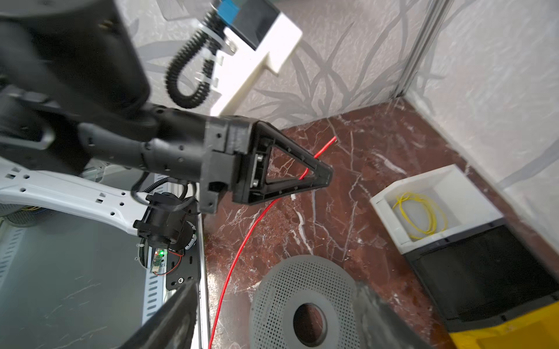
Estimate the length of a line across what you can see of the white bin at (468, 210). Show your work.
Physical size ≈ 12.8 cm
Edges: (423, 173), (446, 237)
Size in pixels = √((446 − 423)² + (237 − 173)²) = 68 px
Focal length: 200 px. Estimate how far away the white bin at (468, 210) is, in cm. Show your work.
Distance from the camera = focal length × physical size ÷ size in pixels = 200 × 12.8 ÷ 68 = 37.6 cm
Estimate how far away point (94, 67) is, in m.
0.10
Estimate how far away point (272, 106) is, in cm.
64.3
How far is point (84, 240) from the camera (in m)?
0.49
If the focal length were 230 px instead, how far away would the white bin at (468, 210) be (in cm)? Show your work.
Distance from the camera = focal length × physical size ÷ size in pixels = 230 × 12.8 ÷ 68 = 43.3 cm
